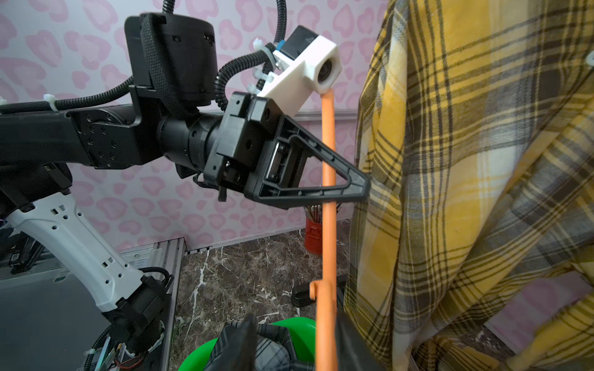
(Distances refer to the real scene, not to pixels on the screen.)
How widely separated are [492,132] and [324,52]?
0.18m

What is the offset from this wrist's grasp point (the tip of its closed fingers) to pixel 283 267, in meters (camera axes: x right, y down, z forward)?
(-0.035, 0.181, 0.539)

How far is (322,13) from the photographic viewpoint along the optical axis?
23.46 inches

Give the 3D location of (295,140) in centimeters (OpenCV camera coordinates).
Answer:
(0.0, -3.2, 15.7)

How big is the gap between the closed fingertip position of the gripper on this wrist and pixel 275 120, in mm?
114

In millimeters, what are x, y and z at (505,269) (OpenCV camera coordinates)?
(273, 100, 267)

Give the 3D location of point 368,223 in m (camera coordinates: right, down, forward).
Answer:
(0.089, 0.042, 0.252)

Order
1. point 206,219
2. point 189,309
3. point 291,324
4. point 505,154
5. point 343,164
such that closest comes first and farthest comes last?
1. point 343,164
2. point 505,154
3. point 291,324
4. point 189,309
5. point 206,219

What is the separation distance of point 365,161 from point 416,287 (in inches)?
6.04

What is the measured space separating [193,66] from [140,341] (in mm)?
483

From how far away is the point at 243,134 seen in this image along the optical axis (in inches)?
5.53

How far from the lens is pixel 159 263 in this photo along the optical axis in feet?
2.06

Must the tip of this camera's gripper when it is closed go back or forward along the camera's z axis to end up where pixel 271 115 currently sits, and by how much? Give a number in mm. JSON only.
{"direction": "forward", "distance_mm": 53}

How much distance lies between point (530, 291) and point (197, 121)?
71.0cm

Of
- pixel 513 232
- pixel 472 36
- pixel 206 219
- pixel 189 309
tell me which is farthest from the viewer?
pixel 206 219

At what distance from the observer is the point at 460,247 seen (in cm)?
23.9

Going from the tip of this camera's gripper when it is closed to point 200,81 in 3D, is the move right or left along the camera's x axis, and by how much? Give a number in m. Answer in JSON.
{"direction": "left", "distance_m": 0.082}

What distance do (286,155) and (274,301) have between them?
48.5 cm

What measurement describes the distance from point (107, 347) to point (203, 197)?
391 millimetres

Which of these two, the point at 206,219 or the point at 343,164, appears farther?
the point at 206,219

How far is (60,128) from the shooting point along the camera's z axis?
0.688 feet

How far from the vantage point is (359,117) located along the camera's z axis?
9.58 inches

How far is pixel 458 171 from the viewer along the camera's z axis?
213 millimetres

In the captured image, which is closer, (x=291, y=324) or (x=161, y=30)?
(x=161, y=30)

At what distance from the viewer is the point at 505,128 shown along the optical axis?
19.9 cm

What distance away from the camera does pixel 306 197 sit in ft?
0.48

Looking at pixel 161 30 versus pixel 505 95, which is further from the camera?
pixel 505 95
